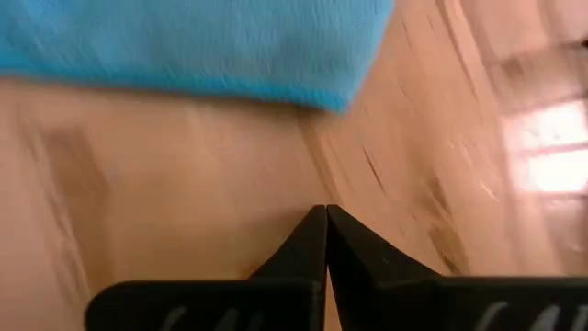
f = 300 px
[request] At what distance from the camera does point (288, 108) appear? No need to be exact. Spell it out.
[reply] eleven centimetres
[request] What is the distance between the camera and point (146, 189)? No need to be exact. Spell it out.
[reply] ten centimetres
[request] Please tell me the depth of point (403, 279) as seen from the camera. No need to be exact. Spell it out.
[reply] six centimetres
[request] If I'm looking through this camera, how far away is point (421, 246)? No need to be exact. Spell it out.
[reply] twelve centimetres
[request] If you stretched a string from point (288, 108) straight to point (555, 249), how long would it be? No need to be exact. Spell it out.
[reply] fourteen centimetres
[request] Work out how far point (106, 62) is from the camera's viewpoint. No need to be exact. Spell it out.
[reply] ten centimetres
